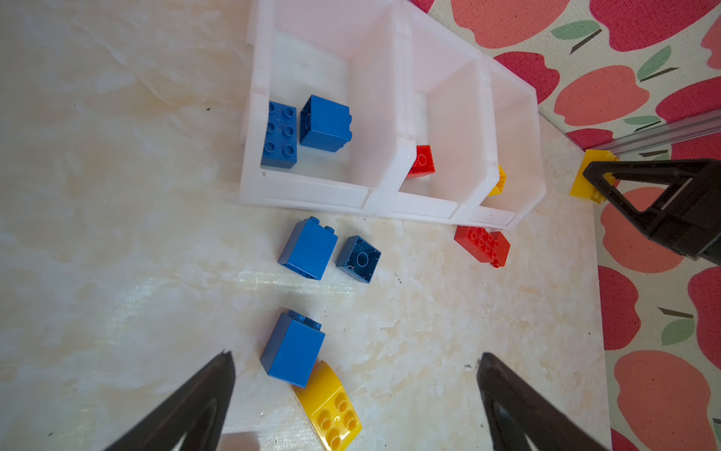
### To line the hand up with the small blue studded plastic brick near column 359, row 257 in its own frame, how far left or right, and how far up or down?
Move 0.3 centimeters to the right and 5.3 centimeters down.

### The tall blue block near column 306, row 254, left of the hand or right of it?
Should be left.

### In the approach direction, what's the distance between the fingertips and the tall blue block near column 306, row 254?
The tall blue block near column 306, row 254: 10.7 centimeters.

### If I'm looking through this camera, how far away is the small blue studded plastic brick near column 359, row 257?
Approximately 24.7 centimeters.

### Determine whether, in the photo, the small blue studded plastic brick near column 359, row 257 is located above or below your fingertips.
The small blue studded plastic brick near column 359, row 257 appears above the fingertips in the photo.

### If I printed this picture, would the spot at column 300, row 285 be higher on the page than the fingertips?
Yes.

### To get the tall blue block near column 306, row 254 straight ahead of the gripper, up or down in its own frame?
For pointing at the tall blue block near column 306, row 254, the required vertical shift in the gripper frame is down.

